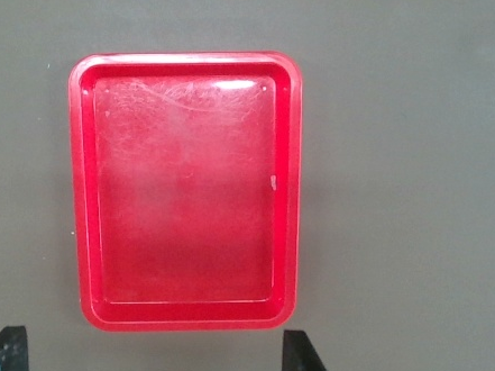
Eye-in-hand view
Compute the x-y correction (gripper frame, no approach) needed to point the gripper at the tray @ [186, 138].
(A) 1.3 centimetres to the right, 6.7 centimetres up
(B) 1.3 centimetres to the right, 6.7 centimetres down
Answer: A
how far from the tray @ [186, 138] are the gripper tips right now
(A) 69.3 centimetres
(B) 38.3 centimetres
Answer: B
